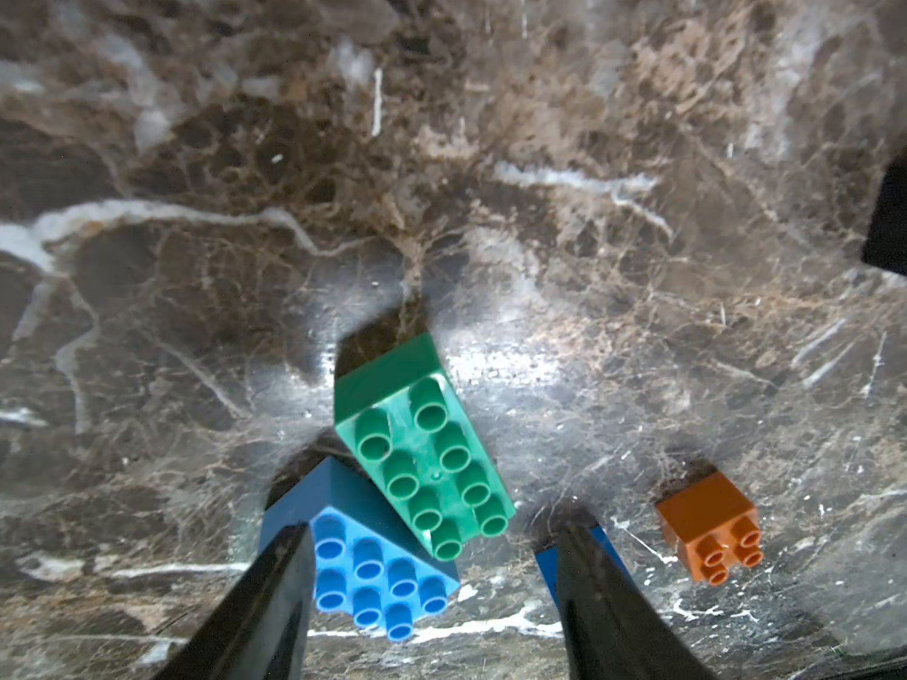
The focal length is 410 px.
How far is the orange square brick near column 710, row 526 located from the green oblong brick near column 422, row 457 (mm)?

136 mm

check: width of the green oblong brick near column 422, row 457 < 20 mm? Yes or no?

No

Which has the larger distance to the camera, the blue oblong brick near column 377, row 575 or the orange square brick near column 710, row 526?

The orange square brick

